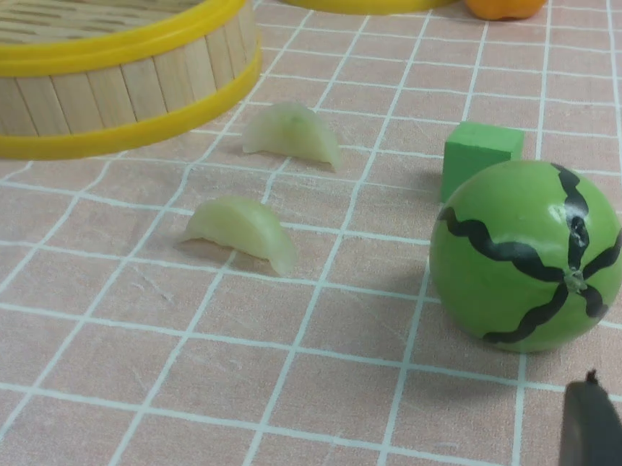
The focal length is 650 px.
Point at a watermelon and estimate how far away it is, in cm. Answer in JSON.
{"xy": [529, 251], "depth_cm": 23.8}
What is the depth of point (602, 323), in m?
0.296
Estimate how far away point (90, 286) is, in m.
0.311
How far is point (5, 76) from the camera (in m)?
0.344
